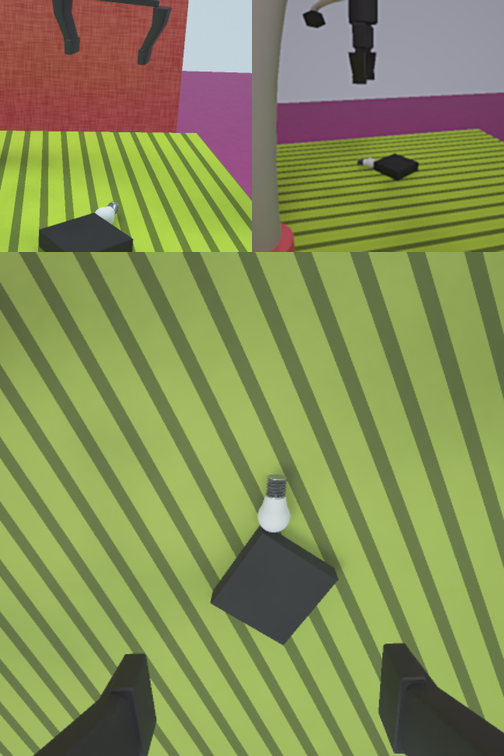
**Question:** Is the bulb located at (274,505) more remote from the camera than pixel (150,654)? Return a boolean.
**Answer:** False

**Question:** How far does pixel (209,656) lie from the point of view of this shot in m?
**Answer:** About 0.347m.

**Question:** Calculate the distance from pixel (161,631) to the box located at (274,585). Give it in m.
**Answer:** About 0.109m.

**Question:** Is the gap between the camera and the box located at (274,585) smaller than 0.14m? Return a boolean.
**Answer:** False

